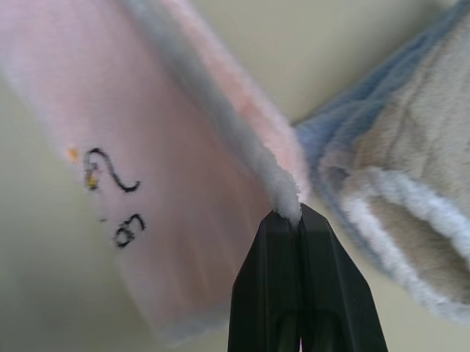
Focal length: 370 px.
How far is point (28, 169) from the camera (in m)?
0.20
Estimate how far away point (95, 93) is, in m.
0.18
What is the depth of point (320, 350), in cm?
8.2
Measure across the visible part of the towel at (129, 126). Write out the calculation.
Actual size ≈ 10.4 cm
Edges: (67, 163), (238, 65)
Size in the image = √((238 - 67)² + (163 - 65)²) = 197 px
